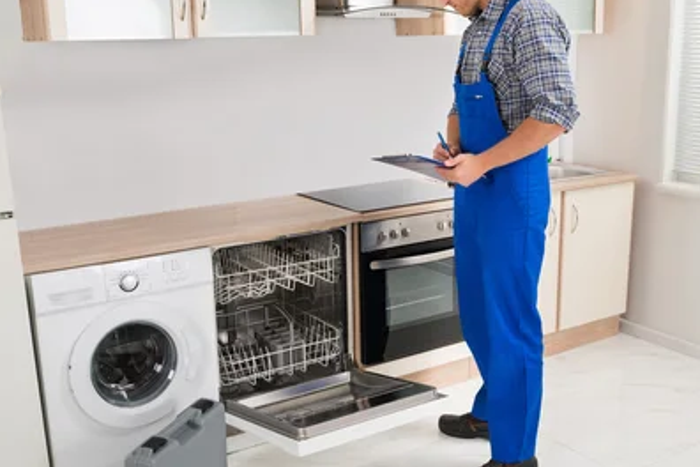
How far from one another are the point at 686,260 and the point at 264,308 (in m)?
1.96

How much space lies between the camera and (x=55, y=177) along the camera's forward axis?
3.06 metres

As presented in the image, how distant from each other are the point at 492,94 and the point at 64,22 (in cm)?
134

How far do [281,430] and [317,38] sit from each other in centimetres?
172

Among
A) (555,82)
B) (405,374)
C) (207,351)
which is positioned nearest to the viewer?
(555,82)

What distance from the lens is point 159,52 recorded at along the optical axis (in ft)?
10.4

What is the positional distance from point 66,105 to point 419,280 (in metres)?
1.46

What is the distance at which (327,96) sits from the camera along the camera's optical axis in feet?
11.8

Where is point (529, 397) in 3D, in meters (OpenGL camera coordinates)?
(0.58, -0.52, -2.70)

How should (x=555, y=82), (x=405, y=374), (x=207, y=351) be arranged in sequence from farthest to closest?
1. (x=405, y=374)
2. (x=207, y=351)
3. (x=555, y=82)

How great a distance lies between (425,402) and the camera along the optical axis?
268cm

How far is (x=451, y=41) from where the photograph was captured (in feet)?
12.9

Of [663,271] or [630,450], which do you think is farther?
[663,271]

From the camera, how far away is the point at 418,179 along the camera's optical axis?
3.86m

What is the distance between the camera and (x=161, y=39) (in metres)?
3.08

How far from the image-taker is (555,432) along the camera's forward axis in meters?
3.14

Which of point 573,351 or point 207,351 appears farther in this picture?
point 573,351

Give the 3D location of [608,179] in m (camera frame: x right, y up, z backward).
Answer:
(1.17, 0.24, -3.79)

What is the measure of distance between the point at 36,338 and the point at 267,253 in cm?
90

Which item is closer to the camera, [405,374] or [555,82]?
[555,82]

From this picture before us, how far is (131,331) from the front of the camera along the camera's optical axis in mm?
2829

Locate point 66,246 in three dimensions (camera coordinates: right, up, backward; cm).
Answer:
(-92, -4, -278)

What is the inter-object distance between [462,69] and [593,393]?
62.9 inches
